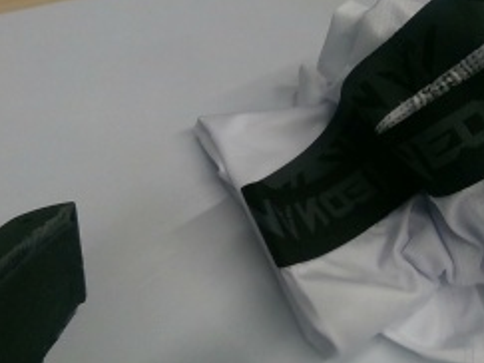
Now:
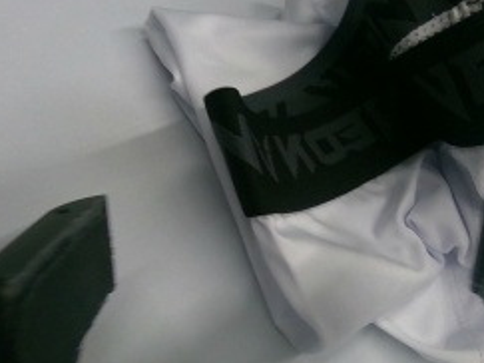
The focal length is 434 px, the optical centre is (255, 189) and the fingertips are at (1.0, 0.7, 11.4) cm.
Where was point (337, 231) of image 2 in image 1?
[347, 269]
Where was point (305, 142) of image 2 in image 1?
[320, 202]
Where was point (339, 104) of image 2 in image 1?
[345, 167]
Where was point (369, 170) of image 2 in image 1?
[372, 217]
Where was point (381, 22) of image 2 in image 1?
[364, 110]
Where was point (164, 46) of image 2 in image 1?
[210, 144]
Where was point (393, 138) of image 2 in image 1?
[389, 189]
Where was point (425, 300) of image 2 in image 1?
[423, 313]
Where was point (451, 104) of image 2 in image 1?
[419, 168]
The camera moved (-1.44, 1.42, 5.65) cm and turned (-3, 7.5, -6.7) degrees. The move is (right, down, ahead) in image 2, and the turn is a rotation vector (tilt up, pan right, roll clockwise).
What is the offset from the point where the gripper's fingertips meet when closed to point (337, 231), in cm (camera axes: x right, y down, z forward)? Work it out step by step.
Match in image 1: (347, 269)
Lens distortion: small
Without the rotation = (347, 269) rotated by (3, -7.5, 6.7) degrees = (280, 251)
Parallax in x = 280 − 337 = -57 px
Pixels from centre = 280 − 255 = 25 px
Depth = (focal length × move right − pixels from centre × move ahead) ÷ parallax = (434 × (-1.44) − 25 × 5.65) ÷ (-57) = (-624.96 − 141.25) ÷ (-57) = -766.21 ÷ (-57) = 13.4 cm
Right of the camera = (x − centre x) × depth ÷ focal length = (337 − 255) × 13.4 ÷ 434 = 2.5 cm
Down from the camera = (y − centre y) × depth ÷ focal length = (231 − 189) × 13.4 ÷ 434 = 1.3 cm
From the fingertips = (right, down, depth) − fingertips = (2.5, 1.3, 13.4) − (1.0, 0.7, 11.4) = (1.5, 0.6, 2.0) cm
Between the fingers? no
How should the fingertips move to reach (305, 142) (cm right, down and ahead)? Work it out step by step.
Match in image 1: (320, 202)
Lens distortion: small
Without the rotation = (320, 202) rotated by (3, -7.5, 6.7) degrees = (262, 183)
Parallax in x = 262 − 305 = -43 px
Pixels from centre = 262 − 255 = 7 px
Depth = (focal length × move right − pixels from centre × move ahead) ÷ parallax = (434 × (-1.44) − 7 × 5.65) ÷ (-43) = (-624.96 − 39.55) ÷ (-43) = -664.51 ÷ (-43) = 15.5 cm
Right of the camera = (x − centre x) × depth ÷ focal length = (305 − 255) × 15.5 ÷ 434 = 1.8 cm
Down from the camera = (y − centre y) × depth ÷ focal length = (142 − 189) × 15.5 ÷ 434 = -1.7 cm
From the fingertips = (right, down, depth) − fingertips = (1.8, -1.7, 15.5) − (1.0, 0.7, 11.4) = (0.8, -2.4, 4.1) cm
Between the fingers? no
